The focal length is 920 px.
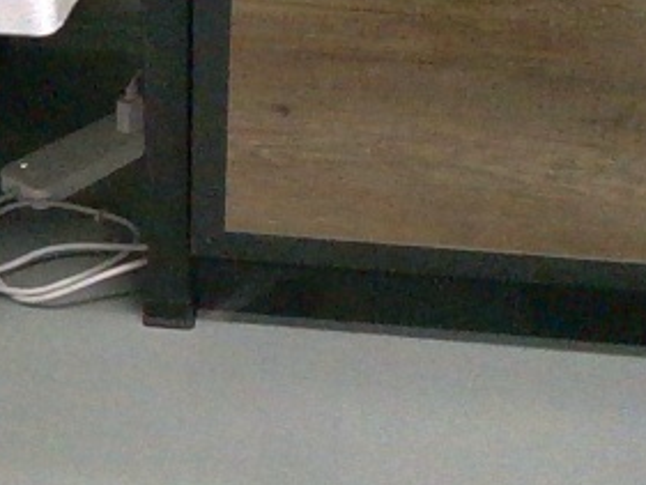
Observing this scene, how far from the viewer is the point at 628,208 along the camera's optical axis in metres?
0.805

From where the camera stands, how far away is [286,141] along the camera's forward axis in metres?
0.780

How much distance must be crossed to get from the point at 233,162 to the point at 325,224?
0.100m

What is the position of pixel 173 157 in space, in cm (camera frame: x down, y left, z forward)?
(-7.4, 13.1, 78.9)

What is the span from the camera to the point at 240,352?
846 millimetres

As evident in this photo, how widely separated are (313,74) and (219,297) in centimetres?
26.6

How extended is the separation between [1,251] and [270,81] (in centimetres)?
37.9

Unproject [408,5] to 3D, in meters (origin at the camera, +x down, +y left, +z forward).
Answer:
(-0.182, -0.064, 0.705)

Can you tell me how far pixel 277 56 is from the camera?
2.410 feet

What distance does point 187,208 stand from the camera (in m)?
0.824

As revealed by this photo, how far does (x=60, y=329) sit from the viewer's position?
0.859 m

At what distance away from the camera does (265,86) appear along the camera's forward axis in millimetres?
750

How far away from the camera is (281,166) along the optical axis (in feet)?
2.602

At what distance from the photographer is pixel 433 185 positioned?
2.617ft

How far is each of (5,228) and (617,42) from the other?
24.98 inches

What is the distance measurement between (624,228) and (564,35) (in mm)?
190

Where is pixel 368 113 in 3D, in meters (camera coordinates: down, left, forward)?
(-0.107, -0.036, 0.761)
